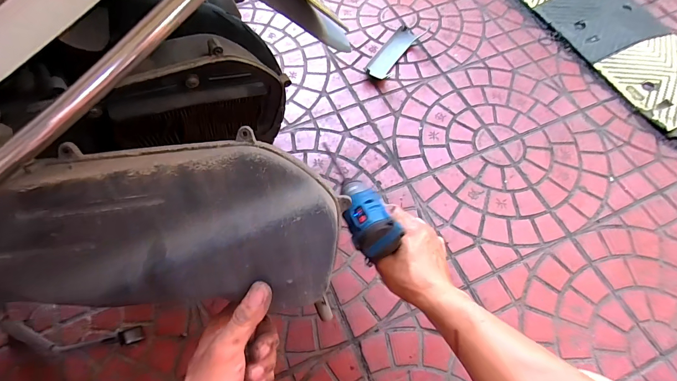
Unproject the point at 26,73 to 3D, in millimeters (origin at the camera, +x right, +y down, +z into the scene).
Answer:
(-317, -119, 355)

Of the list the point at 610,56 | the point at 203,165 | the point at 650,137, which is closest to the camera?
the point at 203,165

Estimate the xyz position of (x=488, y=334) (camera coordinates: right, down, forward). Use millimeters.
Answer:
(143, 137, 332)

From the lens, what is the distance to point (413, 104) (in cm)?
87.9

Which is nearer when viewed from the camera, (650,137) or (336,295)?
(336,295)

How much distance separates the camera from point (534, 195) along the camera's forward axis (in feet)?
2.514

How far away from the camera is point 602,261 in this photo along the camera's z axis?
70.2 cm

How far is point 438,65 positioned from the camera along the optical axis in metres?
0.948

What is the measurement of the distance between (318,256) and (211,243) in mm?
97

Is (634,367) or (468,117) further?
(468,117)

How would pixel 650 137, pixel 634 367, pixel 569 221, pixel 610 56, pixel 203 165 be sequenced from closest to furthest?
pixel 203 165, pixel 634 367, pixel 569 221, pixel 650 137, pixel 610 56

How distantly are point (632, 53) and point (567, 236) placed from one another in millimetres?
584

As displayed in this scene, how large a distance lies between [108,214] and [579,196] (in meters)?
0.864

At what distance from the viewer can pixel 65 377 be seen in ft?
1.977

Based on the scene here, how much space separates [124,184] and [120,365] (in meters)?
0.493

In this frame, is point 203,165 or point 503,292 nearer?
point 203,165

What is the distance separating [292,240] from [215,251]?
67 millimetres

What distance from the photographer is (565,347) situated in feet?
2.081

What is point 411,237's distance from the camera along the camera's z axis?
1.386ft

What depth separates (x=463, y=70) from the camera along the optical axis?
936mm

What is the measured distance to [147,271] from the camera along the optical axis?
29.5 centimetres

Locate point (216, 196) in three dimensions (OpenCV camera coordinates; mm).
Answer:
(-111, 6, 317)

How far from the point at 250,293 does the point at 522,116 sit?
81.8cm
